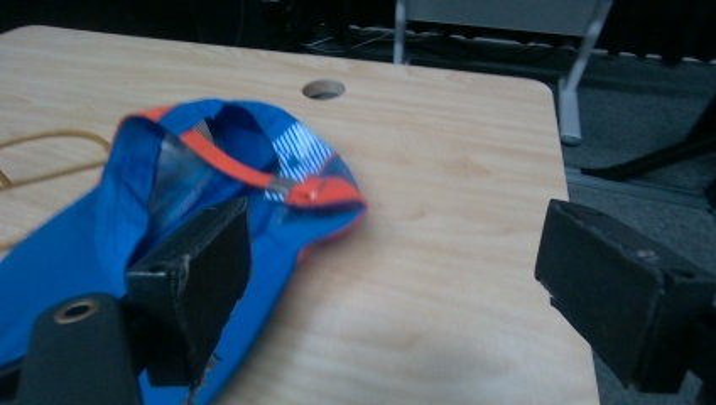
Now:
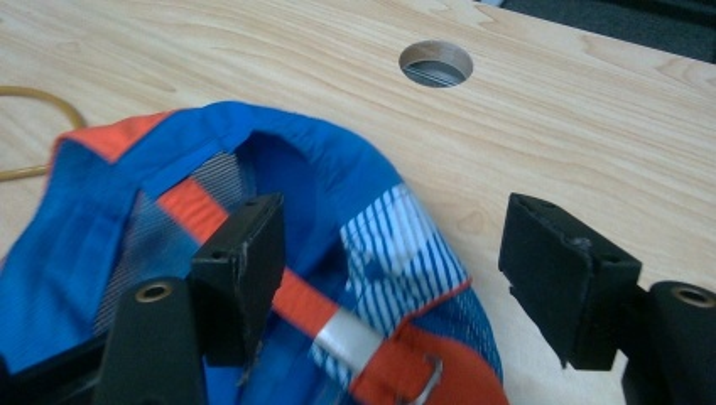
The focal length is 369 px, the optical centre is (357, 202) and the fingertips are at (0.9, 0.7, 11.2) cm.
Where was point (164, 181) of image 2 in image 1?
[184, 126]
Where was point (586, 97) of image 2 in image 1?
[410, 93]
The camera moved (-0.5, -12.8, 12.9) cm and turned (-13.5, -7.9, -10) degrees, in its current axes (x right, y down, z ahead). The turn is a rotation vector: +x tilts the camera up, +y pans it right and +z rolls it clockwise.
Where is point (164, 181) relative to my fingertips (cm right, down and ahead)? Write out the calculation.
Same point in image 1: (184, 126)
Lens distortion: small
Corrected for the turn = (184, 126) rotated by (13.5, 7.9, 10) degrees = (254, 9)
Shift in y = 9 - 181 = -172 px
Pixels from centre = 9 - 202 = -193 px
Depth = (focal length * move down - pixels from centre * move ahead) / shift = (369 * (-12.8) - (-193) * 12.9) / (-172) = (-4723.2 - (-2489.7)) / (-172) = -2233.5 / (-172) = 13.0 cm
Right of the camera = (x - centre x) * depth / focal length = (164 - 357) * 13.0 / 369 = -6.8 cm
Down from the camera = (y - centre y) * depth / focal length = (181 - 202) * 13.0 / 369 = -0.7 cm
From the fingertips = (right, down, depth) - fingertips = (-6.8, -0.7, 13.0) - (0.9, 0.7, 11.2) = (-7.7, -1.4, 1.8) cm
Between the fingers? no
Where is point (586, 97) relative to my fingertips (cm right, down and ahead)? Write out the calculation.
Same point in image 1: (410, 93)
Lens distortion: small
Corrected for the turn = (410, 93) rotated by (13.5, 7.9, 10) degrees = (501, 1)
Shift in y = 1 - 97 = -96 px
Pixels from centre = 1 - 202 = -201 px
Depth = (focal length * move down - pixels from centre * move ahead) / shift = (369 * (-12.8) - (-201) * 12.9) / (-96) = (-4723.2 - (-2592.9)) / (-96) = -2130.3 / (-96) = 22.2 cm
Right of the camera: about 14.0 cm
Down from the camera: about -6.4 cm
From the fingertips = (right, down, depth) - fingertips = (14.0, -6.4, 22.2) - (0.9, 0.7, 11.2) = (13.1, -7.1, 11.0) cm
Between the fingers? no
